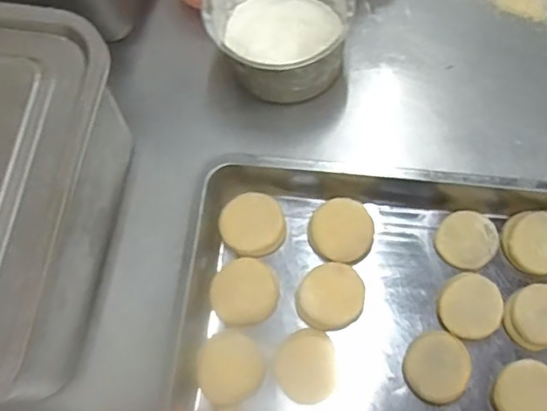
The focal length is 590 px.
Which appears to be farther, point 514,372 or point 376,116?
point 376,116

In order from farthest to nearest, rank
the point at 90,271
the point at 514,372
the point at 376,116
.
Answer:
the point at 376,116 > the point at 90,271 > the point at 514,372

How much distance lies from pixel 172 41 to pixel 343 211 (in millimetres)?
296

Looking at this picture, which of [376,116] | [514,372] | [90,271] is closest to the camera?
[514,372]

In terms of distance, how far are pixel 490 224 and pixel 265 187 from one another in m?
0.242

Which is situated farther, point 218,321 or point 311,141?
point 311,141

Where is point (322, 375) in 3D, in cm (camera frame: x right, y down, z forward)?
(4.8, 16.7, 56.5)

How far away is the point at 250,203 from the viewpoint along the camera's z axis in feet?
2.012

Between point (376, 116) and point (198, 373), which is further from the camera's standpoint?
point (376, 116)

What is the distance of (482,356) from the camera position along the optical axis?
554 millimetres

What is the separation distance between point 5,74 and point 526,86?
0.530 metres

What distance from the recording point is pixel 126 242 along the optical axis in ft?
2.094

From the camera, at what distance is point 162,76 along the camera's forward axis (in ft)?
2.334

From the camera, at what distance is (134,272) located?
62.3cm

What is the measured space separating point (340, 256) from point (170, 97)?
276 millimetres

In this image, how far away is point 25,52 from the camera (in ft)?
1.830

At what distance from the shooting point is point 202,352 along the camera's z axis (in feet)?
1.869

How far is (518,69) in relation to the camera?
663 millimetres

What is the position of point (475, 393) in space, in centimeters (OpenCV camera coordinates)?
(19.7, 18.4, 54.3)

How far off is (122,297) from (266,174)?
193 mm

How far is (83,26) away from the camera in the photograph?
554 millimetres

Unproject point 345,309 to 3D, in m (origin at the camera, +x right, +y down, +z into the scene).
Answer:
(0.073, 0.104, 0.577)

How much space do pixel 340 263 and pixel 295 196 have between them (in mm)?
98
